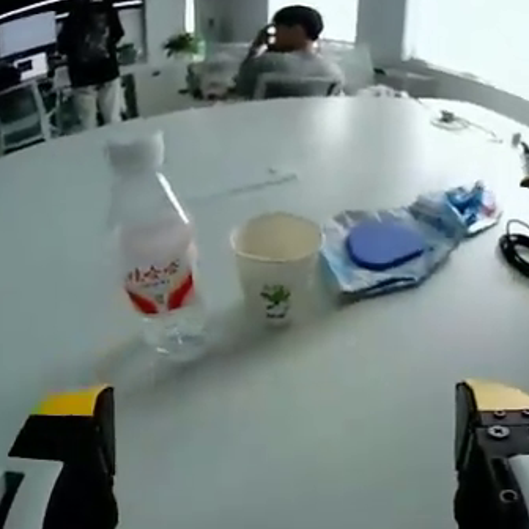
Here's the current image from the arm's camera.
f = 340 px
What does the white paper cup located at column 276, row 246 measure lengthwise? A rough figure will do. Write numbers in words.

four inches

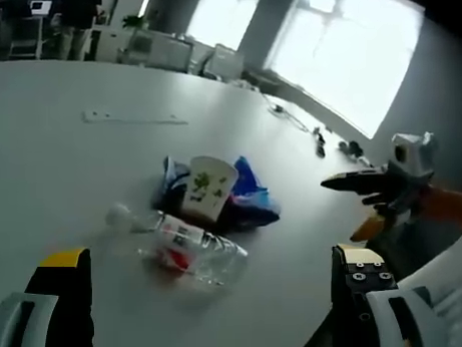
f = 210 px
What does the paper cup located at column 214, row 177 measure lengthwise? A rough figure will do. Write numbers in words.

three inches

